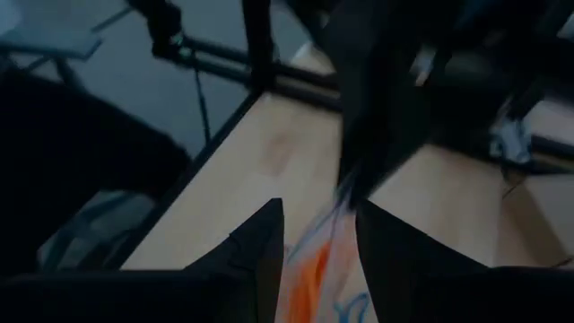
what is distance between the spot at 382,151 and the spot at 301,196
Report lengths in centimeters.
around 30.9 centimeters
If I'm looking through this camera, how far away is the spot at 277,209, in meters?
around 0.094 meters
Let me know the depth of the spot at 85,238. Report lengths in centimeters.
around 101.5 centimeters
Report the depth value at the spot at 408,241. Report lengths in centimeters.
around 7.0 centimeters
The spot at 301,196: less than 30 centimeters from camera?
no
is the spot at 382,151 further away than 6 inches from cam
no
